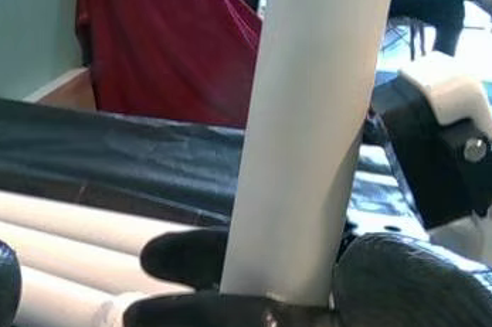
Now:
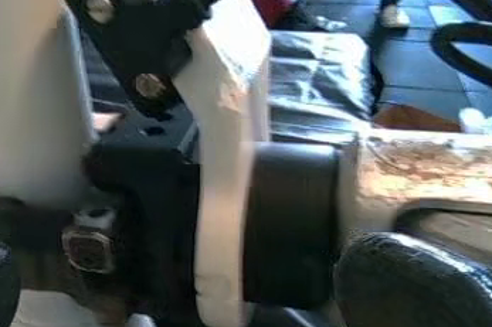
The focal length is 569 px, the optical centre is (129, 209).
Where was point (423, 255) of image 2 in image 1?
on the gripper
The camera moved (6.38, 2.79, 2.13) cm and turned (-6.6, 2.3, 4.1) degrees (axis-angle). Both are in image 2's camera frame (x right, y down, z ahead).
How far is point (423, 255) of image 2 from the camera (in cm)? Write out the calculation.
Same point in image 1: it moves with the camera, so can't triangulate
Estimated depth ≈ 8.2 cm
